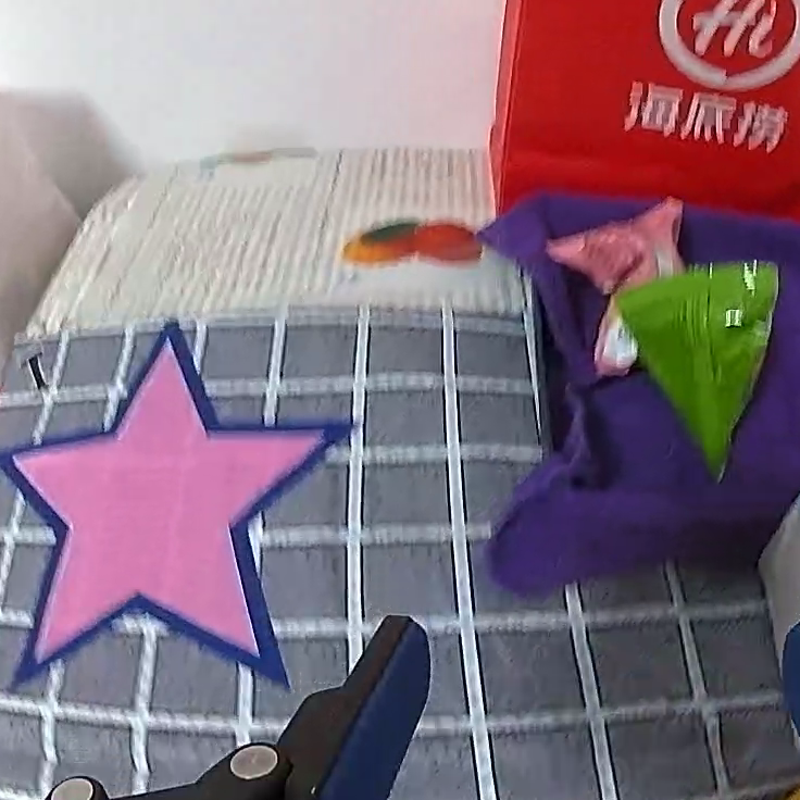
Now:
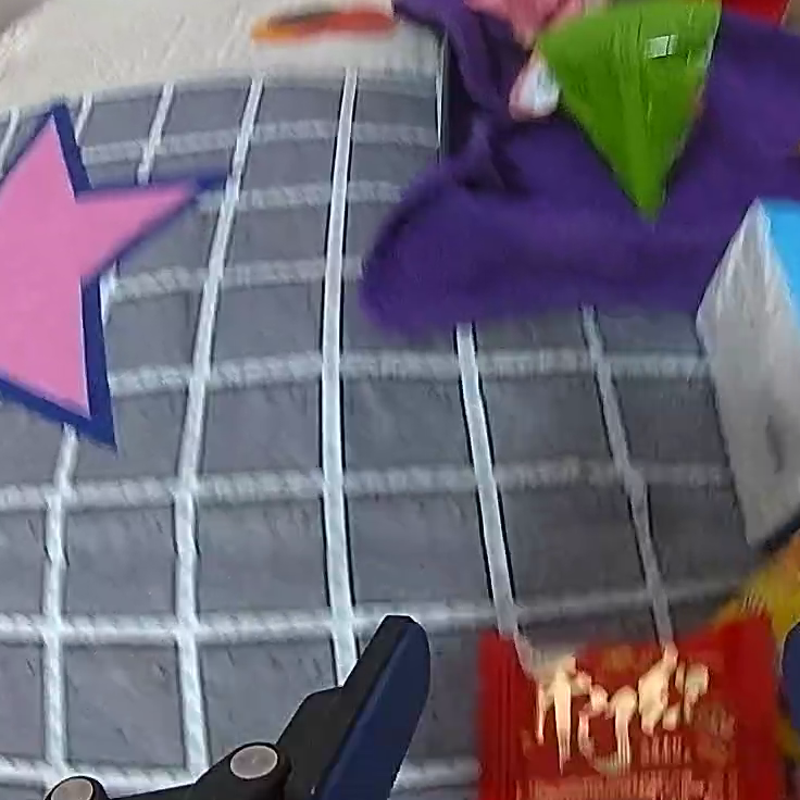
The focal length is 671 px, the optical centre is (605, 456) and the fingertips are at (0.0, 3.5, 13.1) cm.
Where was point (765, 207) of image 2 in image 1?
out of view
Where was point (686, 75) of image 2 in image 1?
[751, 345]
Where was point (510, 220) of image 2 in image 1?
[606, 503]
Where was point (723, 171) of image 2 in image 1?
[783, 403]
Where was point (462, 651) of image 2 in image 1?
out of view
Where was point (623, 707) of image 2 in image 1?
out of view
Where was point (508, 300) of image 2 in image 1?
[606, 558]
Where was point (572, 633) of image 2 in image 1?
out of view
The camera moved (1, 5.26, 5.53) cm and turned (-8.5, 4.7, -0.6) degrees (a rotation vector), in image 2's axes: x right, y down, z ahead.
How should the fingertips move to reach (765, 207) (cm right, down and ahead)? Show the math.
In image 1: out of view, so can't triangulate
Depth by eye ~ 18.8 cm
Right of the camera ~ 4.8 cm
Down from the camera ~ -7.5 cm
From the fingertips = (right, down, depth) - fingertips = (4.8, -7.5, 18.8) - (0.0, 3.5, 13.1) = (4.8, -11.0, 5.7) cm
Between the fingers? no
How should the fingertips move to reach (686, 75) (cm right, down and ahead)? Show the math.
In image 1: (751, 345)
Lens distortion: too large to triangulate
Depth by eye ~ 21.6 cm
Right of the camera ~ 3.0 cm
Down from the camera ~ -14.0 cm
From the fingertips = (right, down, depth) - fingertips = (3.0, -14.0, 21.6) - (0.0, 3.5, 13.1) = (3.0, -17.5, 8.5) cm
Between the fingers? no
